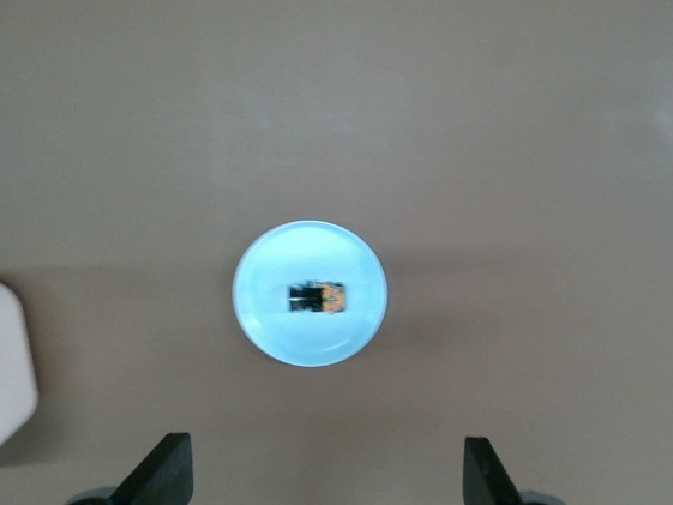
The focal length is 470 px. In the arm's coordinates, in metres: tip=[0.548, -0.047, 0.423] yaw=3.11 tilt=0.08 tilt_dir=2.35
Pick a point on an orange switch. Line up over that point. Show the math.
Orange switch: at (318, 298)
Spot straight below the gripper: (329, 268)
Offset right in the picture ≈ -0.015 m
Offset up in the picture ≈ -0.032 m
Picture right, in the arm's axes = (cos(yaw), sin(yaw)) = (cos(3.11), sin(3.11)) = (-1.000, 0.032)
Picture up, in the arm's axes = (-sin(yaw), cos(yaw)) = (-0.032, -1.000)
Move = offset right * picture right + offset up * picture up = -0.015 * (-1.000, 0.032) + (-0.032) * (-0.032, -1.000) = (0.016, 0.032) m
New position = tip + move = (0.548, -0.047) + (0.016, 0.032) = (0.564, -0.015) m
Distance to move = sqrt(0.016^2 + 0.032^2) = 0.036 m
Already lined up (within 0.02 m)? 0.036 >= 0.02, so no
